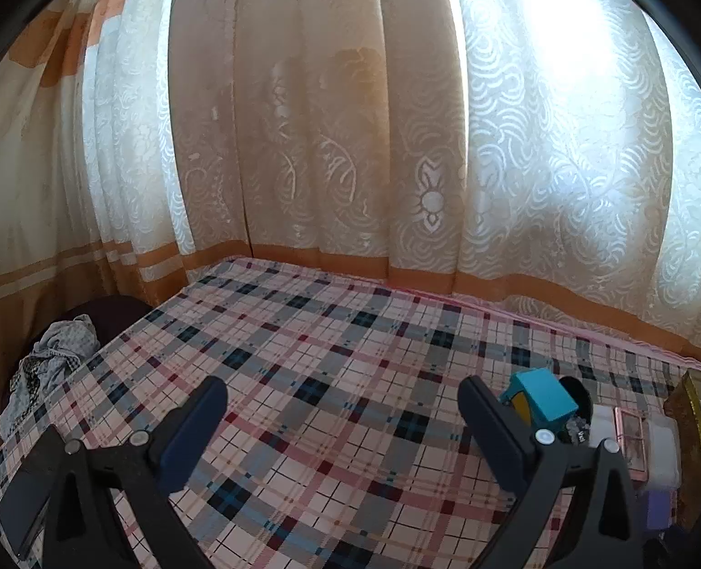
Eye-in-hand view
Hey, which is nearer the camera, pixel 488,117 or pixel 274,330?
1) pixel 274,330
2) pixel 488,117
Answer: 2
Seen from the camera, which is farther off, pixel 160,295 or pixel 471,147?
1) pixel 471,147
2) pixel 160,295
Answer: 2
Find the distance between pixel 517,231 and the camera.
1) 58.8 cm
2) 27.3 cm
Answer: 2
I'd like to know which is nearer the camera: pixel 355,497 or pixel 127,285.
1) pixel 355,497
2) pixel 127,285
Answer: 1
